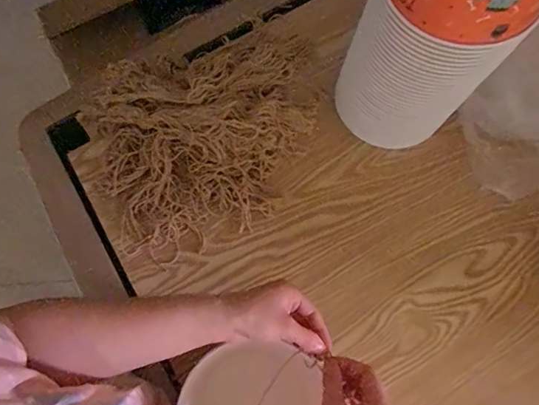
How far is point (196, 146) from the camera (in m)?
0.650
